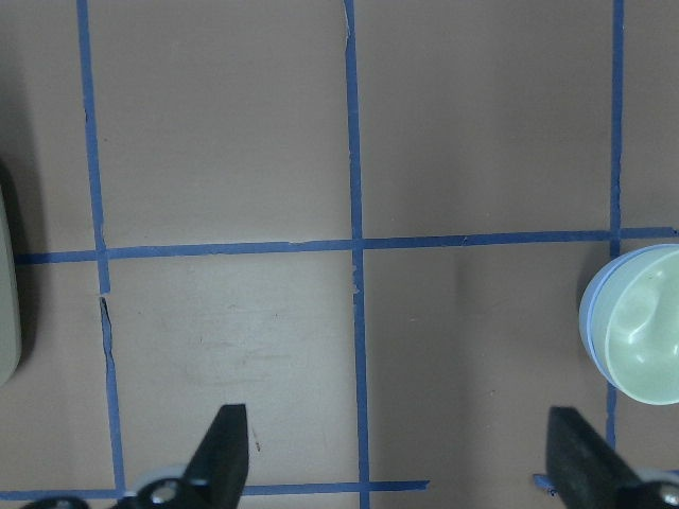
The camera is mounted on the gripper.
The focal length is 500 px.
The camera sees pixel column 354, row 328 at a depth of 19 inches.
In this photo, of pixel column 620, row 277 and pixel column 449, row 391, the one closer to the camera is pixel column 620, row 277.
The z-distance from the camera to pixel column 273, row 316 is 19 inches.
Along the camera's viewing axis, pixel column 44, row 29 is 17 inches out.
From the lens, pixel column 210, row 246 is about 18 inches away.
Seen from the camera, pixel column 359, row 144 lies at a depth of 18 inches.
